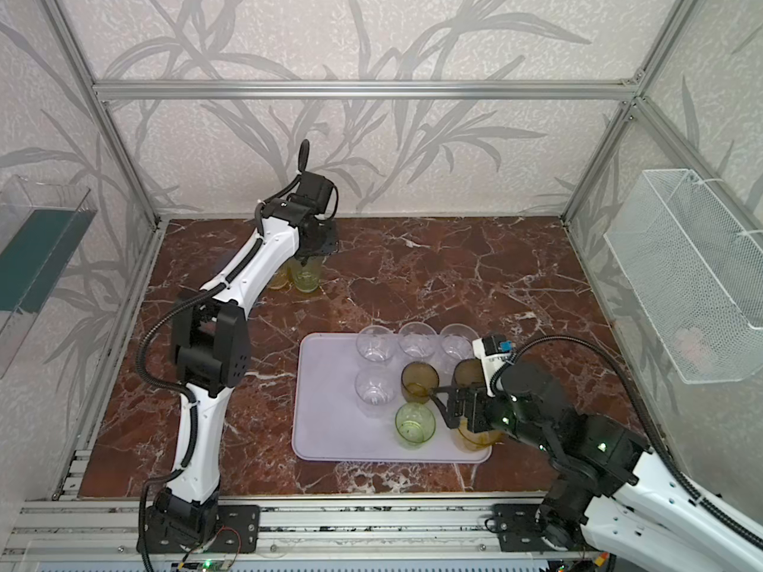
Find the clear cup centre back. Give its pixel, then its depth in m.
(418, 341), 0.937 m
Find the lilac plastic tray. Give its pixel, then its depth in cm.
(345, 404), 89.3 cm
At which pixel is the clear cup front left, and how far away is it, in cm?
(375, 343), 92.7 cm
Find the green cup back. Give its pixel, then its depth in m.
(415, 422), 0.862 m
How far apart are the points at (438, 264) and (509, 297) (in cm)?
19.1
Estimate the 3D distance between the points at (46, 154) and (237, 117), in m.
0.402
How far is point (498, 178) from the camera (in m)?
1.199
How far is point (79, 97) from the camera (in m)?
0.950
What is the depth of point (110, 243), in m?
1.082
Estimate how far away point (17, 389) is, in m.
0.773
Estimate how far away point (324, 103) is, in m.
1.018
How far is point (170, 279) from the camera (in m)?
1.107
